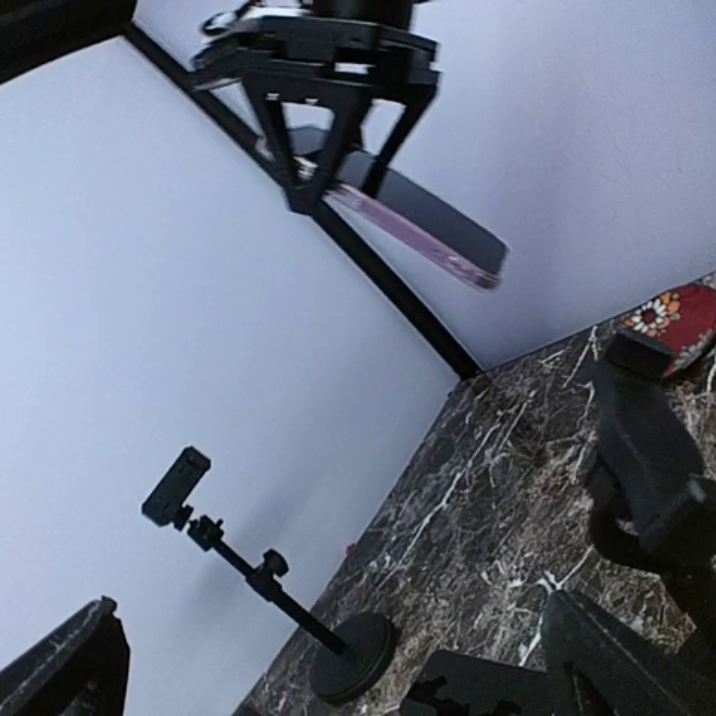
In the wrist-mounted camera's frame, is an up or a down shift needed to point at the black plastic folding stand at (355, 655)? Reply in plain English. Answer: Judging by the wrist camera, the tool tip reaches alignment with the black plastic folding stand at (355, 655) by moving down.
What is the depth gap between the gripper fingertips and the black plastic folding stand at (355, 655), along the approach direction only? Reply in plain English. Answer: Depth-wise, along the approach, the black plastic folding stand at (355, 655) lies in front of the fingers by 233 millimetres.
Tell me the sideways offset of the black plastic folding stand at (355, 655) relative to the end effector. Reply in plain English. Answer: Measured sideways from the fingers, the position of the black plastic folding stand at (355, 655) is 27 millimetres to the right.
